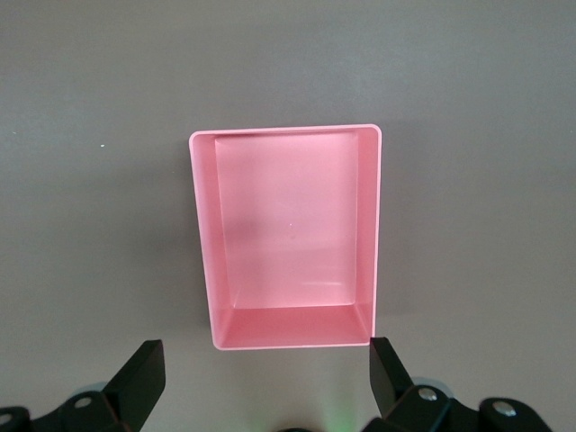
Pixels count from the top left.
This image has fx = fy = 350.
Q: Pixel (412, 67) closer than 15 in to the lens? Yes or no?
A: no
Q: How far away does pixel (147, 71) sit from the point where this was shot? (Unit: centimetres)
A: Roughly 49.9 cm from the viewpoint.
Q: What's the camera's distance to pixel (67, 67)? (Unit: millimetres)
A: 497 mm or so.
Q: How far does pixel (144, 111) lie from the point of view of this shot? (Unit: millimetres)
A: Depth: 514 mm.
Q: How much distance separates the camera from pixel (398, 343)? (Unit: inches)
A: It's 24.8 in away.
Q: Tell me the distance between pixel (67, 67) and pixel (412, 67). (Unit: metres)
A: It's about 0.497 m.
